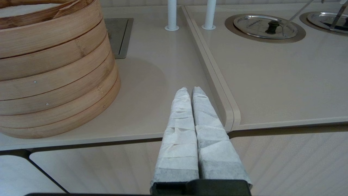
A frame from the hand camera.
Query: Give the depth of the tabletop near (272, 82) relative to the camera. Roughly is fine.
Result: Roughly 0.43 meters.
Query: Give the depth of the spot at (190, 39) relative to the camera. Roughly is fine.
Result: Roughly 0.61 meters.
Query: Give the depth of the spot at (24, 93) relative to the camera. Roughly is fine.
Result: Roughly 0.26 meters.
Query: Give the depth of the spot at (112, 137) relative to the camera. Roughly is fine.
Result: Roughly 0.33 meters.
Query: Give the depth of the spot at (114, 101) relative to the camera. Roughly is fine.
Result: Roughly 0.40 meters.
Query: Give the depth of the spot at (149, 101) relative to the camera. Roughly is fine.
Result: Roughly 0.40 meters.
